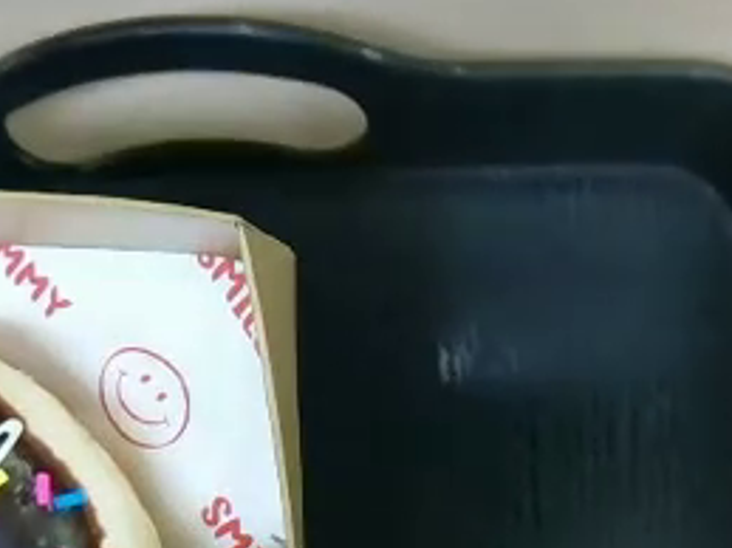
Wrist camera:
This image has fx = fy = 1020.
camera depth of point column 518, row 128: 0.21 m.
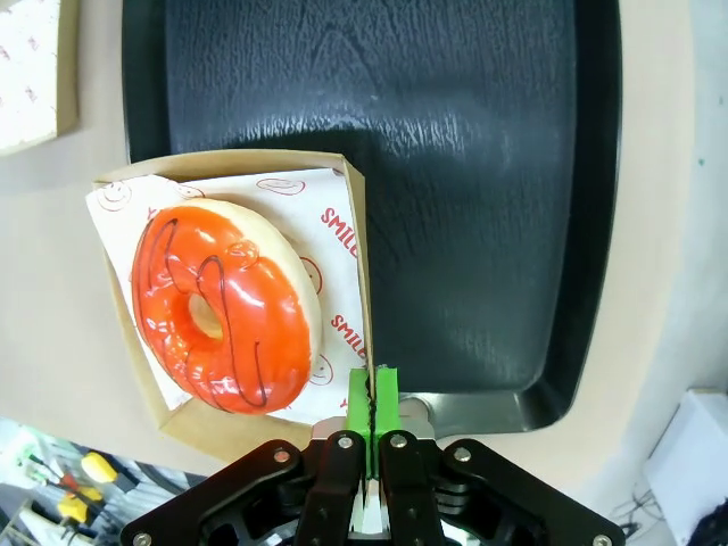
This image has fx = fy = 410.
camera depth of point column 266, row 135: 0.23 m.
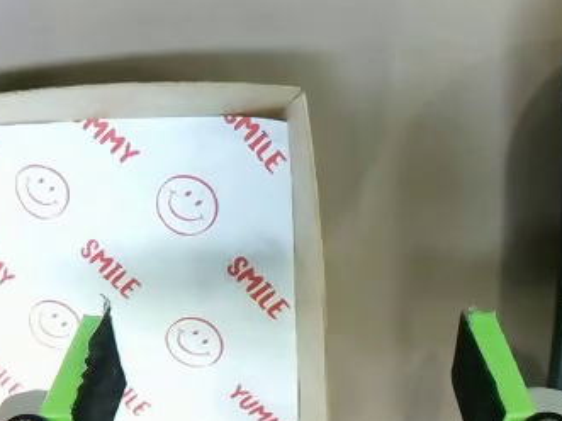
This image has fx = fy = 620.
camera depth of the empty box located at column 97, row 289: 0.18 m.
